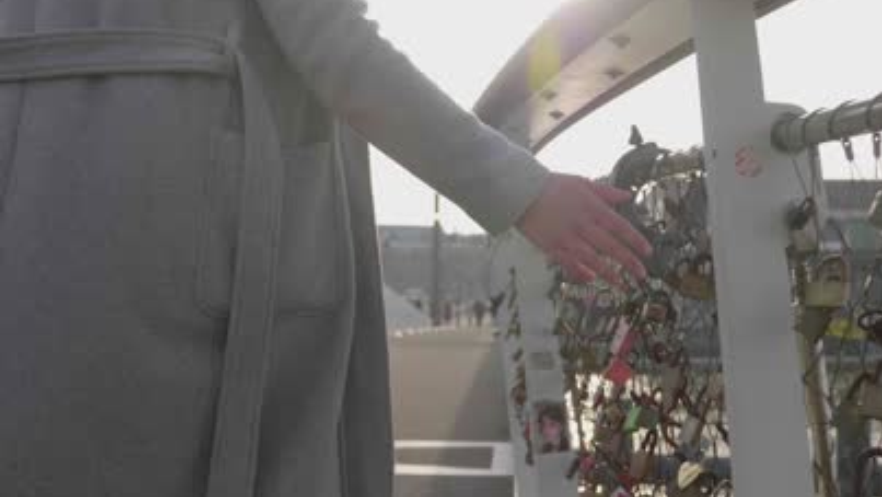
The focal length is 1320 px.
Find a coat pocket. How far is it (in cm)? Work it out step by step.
Location: (294, 228)
Endpoints: (239, 134), (279, 309)
Apparent size = √((279 - 239)² + (309 - 134)²) = 180 px
True size ≈ 19.4 cm
Depth = focal length · true size / apparent size = 1320 · 19.4 / 180 = 142.3 cm
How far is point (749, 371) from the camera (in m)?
1.490
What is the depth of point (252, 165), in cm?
138.2
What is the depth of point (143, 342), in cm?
133.1
